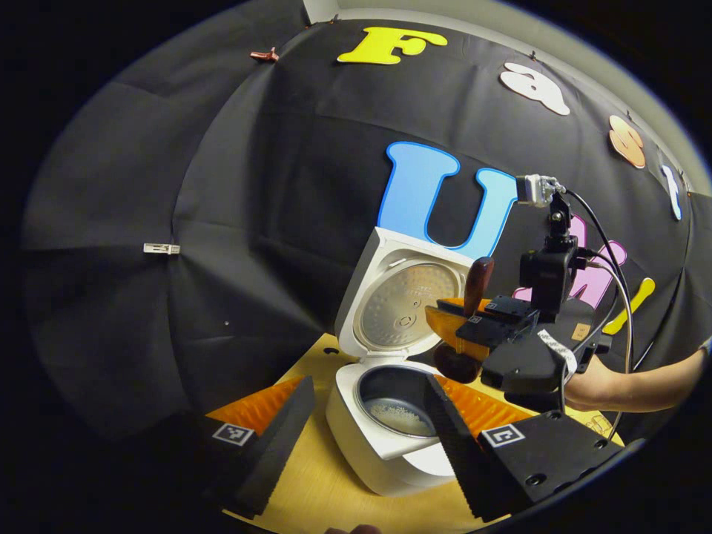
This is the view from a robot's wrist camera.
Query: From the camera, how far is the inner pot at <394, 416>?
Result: The z-distance from the camera to the inner pot at <394, 416> is 38.9 centimetres.
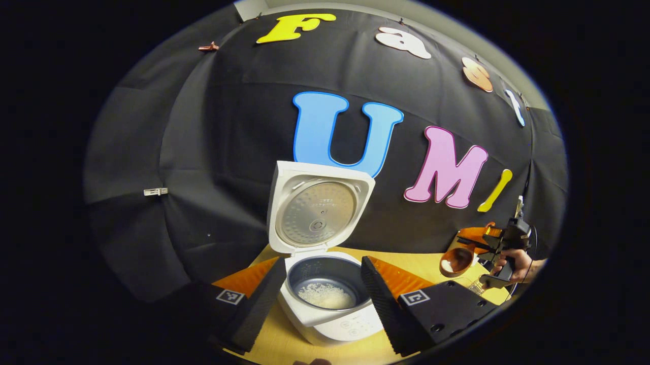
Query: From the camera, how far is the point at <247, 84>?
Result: The z-distance from the camera to the point at <247, 84> is 40.3 centimetres.
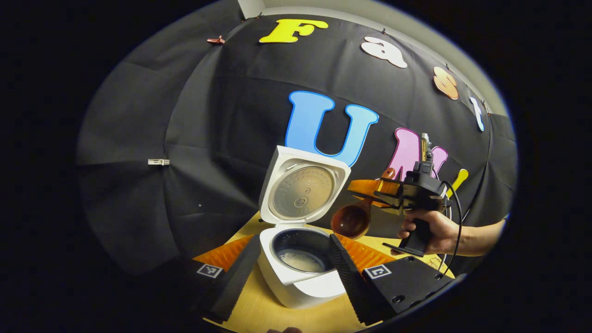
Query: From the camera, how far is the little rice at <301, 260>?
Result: The z-distance from the camera to the little rice at <301, 260> is 41.0 centimetres.
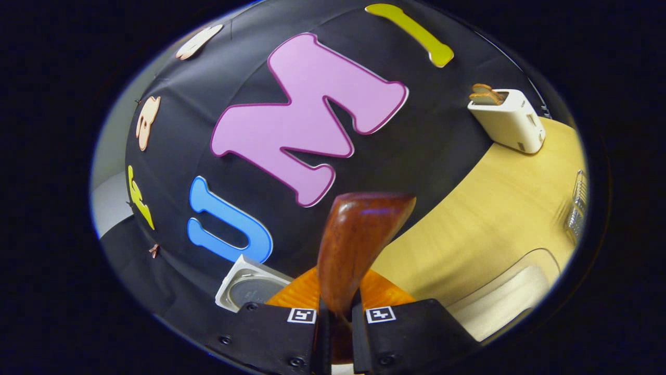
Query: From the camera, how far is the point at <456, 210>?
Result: The z-distance from the camera to the point at <456, 210> is 39.1 centimetres.
